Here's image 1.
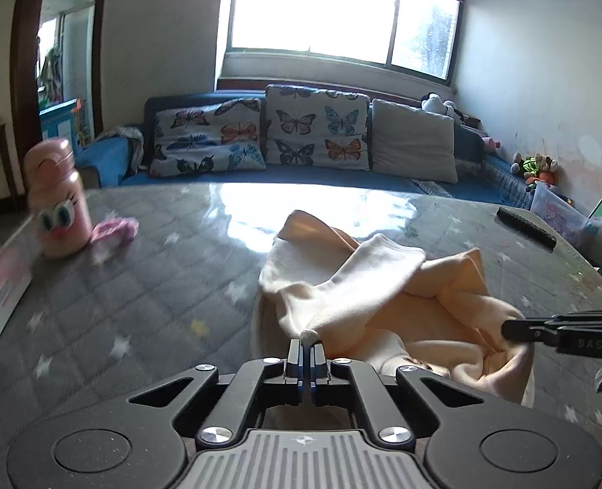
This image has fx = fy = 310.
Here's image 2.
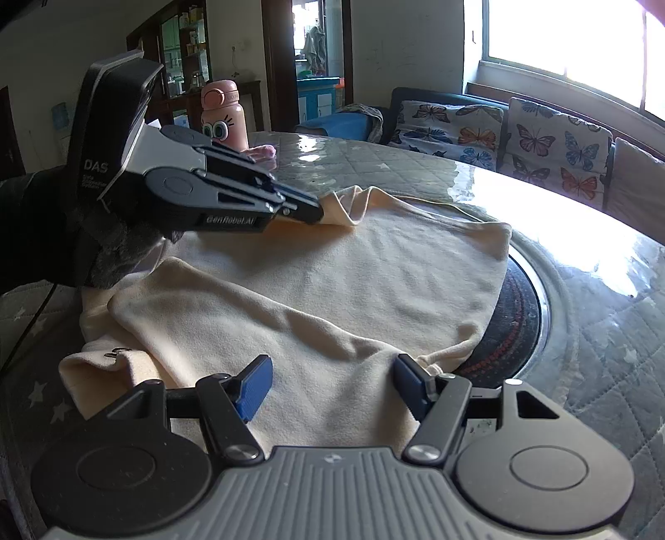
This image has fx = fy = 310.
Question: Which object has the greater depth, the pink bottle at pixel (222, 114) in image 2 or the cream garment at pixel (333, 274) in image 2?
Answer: The pink bottle.

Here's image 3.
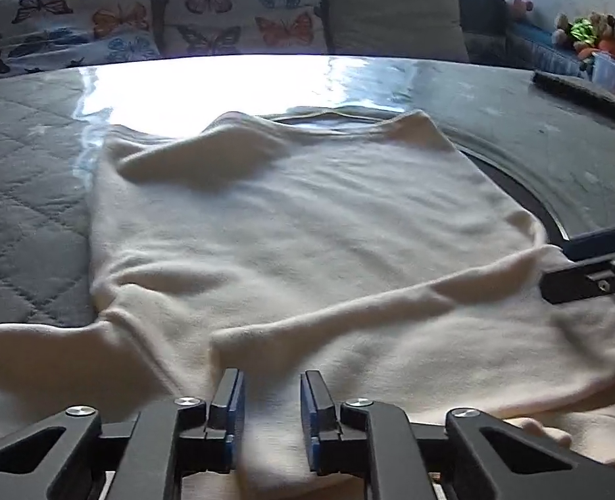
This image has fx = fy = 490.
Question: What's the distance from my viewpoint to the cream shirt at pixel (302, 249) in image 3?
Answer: Approximately 27.2 cm.

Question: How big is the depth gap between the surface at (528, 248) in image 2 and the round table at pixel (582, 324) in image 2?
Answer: Approximately 8.4 cm.

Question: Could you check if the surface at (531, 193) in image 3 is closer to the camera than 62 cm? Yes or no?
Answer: Yes.

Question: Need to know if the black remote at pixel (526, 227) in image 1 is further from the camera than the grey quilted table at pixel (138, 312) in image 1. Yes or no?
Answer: Yes.

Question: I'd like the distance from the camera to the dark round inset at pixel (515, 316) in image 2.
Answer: Approximately 20.7 cm.

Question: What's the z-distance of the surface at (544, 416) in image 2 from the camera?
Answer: Approximately 6.2 cm.

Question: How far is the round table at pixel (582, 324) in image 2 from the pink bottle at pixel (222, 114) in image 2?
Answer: Approximately 58.4 cm.

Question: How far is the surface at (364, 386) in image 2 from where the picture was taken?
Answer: Approximately 15.0 cm.

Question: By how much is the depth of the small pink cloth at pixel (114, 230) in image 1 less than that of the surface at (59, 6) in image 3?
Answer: 102.7 cm.

